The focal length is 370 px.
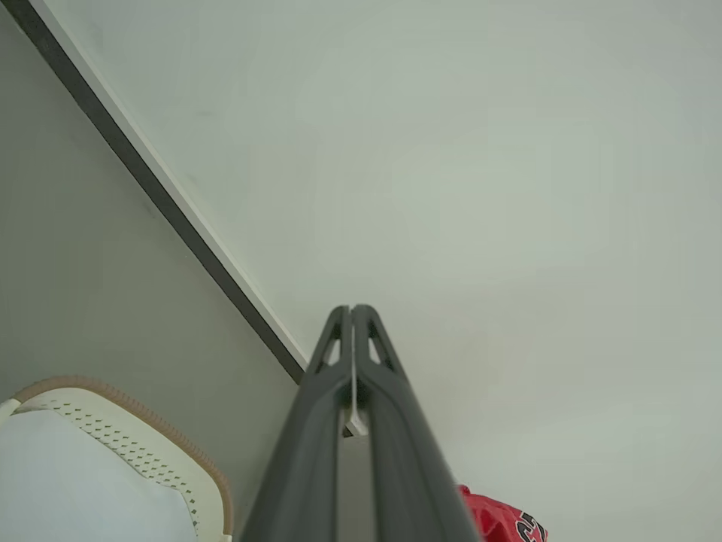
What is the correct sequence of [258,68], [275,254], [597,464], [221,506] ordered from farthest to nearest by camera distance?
1. [597,464]
2. [275,254]
3. [258,68]
4. [221,506]

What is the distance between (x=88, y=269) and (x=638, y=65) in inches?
30.05

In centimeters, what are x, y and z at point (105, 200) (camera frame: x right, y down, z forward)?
(-39.0, -10.7, 53.1)

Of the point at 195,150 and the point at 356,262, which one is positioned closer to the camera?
the point at 195,150

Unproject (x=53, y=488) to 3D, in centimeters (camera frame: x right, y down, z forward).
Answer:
(-29.4, 20.9, 32.9)

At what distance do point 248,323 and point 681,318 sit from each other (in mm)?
817

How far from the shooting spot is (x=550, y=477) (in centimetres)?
103.4

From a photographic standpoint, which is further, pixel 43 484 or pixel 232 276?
pixel 232 276

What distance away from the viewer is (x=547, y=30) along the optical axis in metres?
0.443

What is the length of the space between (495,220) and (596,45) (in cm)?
25.8

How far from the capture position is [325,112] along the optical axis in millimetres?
516

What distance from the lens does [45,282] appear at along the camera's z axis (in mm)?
424

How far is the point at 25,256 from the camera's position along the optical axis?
40.9cm

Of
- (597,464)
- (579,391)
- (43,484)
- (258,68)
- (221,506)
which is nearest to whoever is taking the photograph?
(43,484)

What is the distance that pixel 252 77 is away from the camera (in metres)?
0.492

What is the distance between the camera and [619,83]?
1.541 feet

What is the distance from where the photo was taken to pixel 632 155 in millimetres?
522

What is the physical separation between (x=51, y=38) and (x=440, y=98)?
0.546 meters

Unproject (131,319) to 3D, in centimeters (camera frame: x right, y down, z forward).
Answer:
(-33.8, 7.1, 52.1)

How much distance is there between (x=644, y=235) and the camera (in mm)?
592

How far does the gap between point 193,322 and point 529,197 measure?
0.586 meters

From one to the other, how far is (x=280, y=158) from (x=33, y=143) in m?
0.329
